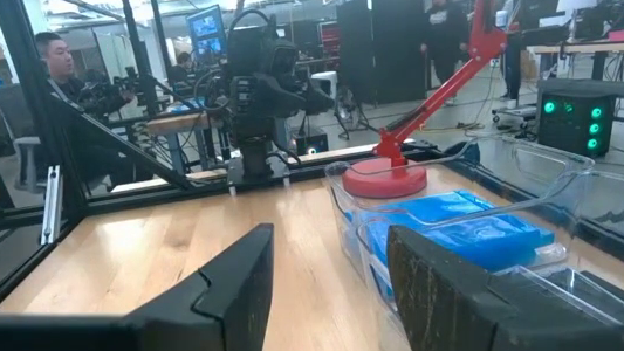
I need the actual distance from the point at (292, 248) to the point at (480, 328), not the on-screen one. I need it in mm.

457

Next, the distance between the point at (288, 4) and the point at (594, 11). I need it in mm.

2585

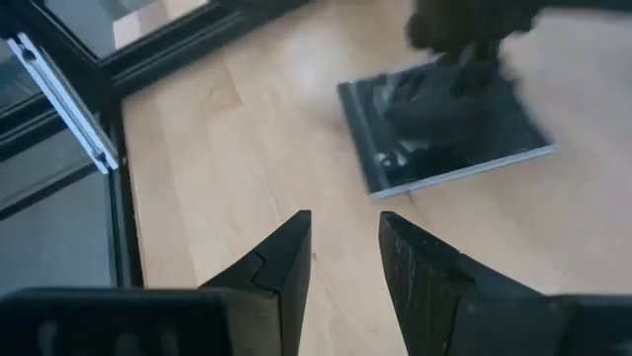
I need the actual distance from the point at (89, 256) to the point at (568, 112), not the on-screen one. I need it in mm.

432

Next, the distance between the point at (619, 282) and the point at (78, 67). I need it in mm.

512

